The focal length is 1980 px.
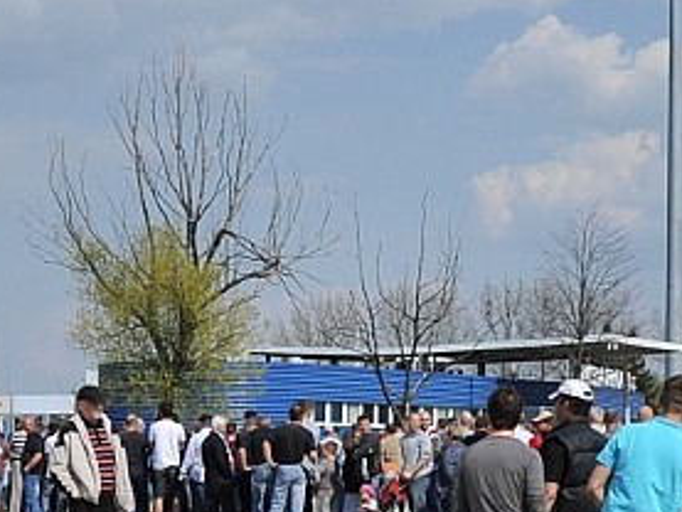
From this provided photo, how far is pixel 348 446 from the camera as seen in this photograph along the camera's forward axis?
85.3 ft

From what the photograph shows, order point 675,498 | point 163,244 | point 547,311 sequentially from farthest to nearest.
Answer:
point 547,311
point 163,244
point 675,498

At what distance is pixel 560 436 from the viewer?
38.9 feet

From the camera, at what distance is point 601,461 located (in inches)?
437

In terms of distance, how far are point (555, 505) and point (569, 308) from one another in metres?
52.5

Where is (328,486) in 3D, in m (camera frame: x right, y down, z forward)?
(-0.16, 3.06, 26.29)

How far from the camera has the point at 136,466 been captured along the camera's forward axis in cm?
2803

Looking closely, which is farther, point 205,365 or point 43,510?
point 205,365

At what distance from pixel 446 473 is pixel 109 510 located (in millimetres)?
8460

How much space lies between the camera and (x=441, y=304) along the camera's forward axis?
60.5 m

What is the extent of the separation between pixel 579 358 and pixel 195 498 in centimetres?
2963

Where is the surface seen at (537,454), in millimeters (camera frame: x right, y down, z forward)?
(1120, 1128, 11305)

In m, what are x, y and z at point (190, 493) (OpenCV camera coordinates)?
(-2.14, 3.38, 28.07)

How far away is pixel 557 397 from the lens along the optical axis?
12.2 m

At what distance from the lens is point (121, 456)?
15.8 metres

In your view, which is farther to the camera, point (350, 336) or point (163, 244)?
point (350, 336)

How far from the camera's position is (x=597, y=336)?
61.3m

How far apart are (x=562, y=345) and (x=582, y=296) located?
3.00 m

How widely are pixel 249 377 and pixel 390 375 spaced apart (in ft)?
31.8

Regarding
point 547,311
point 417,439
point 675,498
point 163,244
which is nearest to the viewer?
point 675,498

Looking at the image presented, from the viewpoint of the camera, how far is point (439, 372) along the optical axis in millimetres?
59862

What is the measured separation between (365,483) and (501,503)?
14.9 m

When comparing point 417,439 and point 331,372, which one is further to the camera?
point 331,372
